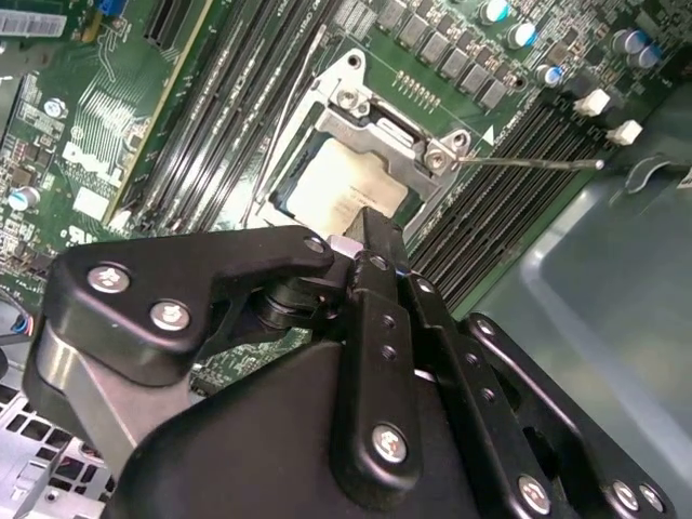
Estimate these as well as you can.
How far from the camera would you say point (362, 224) is in cm? Reply in plain English. Depth: 15.8 centimetres.
Please determine whether point (146, 462) is closer to the camera than point (599, 176). Yes.
Which is closer to where the photo was taken from, point (355, 163) or point (218, 266)? Reply in plain English. Point (218, 266) sits closer.
depth of point (189, 102)
Give it in cm. Reply in plain English. Its depth is about 17.4 centimetres.
Estimate the camera's range to point (478, 353). Give it in cm. Reply in plain English. I'd say 10.0 centimetres.
Please estimate how far point (355, 163) lies from point (362, 224). Give it in cm. Reply in plain English. About 3.9 centimetres.
